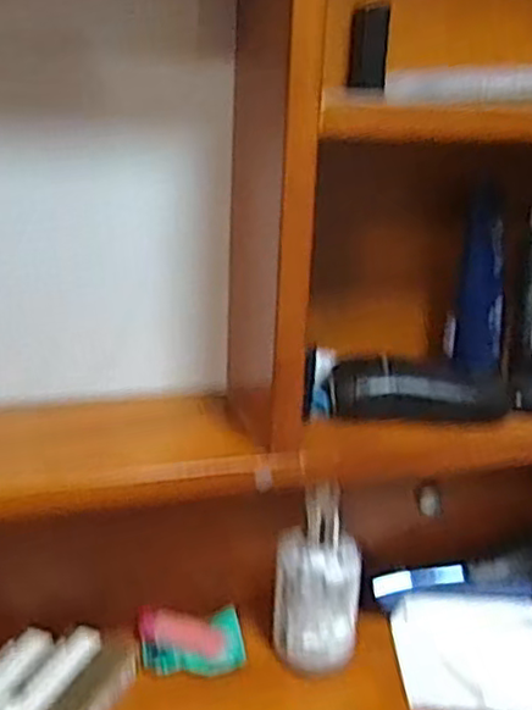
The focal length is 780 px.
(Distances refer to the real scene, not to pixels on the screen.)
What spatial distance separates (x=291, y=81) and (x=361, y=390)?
0.665ft

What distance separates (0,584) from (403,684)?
281 mm

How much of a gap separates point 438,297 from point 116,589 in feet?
1.034

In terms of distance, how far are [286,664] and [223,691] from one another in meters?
0.045

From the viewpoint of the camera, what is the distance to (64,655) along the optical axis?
1.677 ft

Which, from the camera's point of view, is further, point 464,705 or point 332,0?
point 464,705

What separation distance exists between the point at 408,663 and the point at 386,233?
30.4 centimetres

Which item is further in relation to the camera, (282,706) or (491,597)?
(491,597)

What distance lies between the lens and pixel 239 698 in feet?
1.728

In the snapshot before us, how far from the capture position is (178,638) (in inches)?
21.39

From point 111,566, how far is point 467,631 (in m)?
0.259

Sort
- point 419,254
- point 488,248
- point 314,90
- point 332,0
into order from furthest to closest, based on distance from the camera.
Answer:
point 419,254 → point 488,248 → point 332,0 → point 314,90

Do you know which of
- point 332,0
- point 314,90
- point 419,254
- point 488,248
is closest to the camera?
point 314,90

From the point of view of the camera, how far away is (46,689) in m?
0.481

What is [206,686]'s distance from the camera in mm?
527

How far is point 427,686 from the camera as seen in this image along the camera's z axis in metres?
0.540

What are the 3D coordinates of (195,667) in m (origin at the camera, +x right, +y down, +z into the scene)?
(-0.047, 0.205, 0.532)

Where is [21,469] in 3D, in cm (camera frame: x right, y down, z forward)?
(-15.4, 7.1, 49.0)

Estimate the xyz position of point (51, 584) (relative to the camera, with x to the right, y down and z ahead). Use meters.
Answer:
(-0.152, 0.162, 0.563)

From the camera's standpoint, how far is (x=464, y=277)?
530mm

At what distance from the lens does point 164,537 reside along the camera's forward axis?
0.584m

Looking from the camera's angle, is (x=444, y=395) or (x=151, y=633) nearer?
(x=444, y=395)

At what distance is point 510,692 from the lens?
1.753 feet
